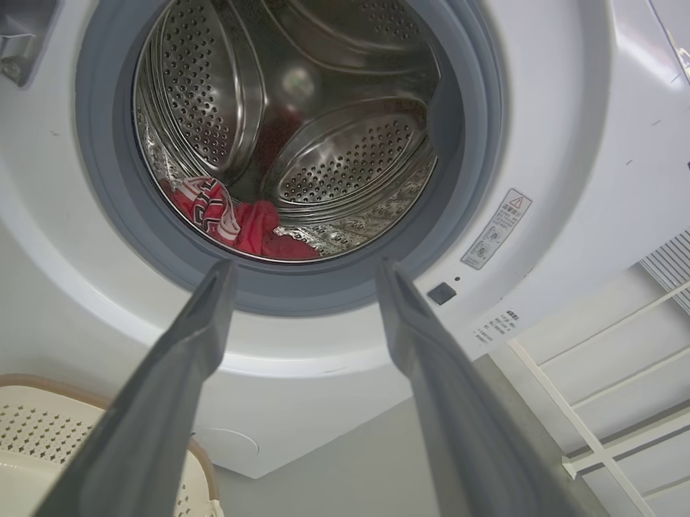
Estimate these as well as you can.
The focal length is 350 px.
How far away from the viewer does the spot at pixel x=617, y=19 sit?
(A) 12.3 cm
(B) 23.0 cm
B
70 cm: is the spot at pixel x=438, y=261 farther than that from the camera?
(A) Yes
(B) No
B
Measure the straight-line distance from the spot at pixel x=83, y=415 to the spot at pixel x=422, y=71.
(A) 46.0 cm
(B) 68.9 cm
B
